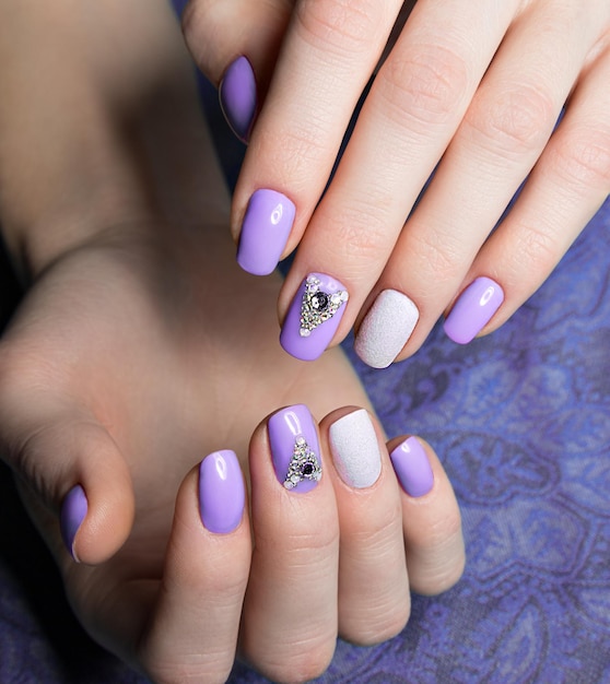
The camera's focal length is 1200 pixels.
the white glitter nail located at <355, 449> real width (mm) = 8
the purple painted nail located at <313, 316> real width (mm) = 8
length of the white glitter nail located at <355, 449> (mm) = 13
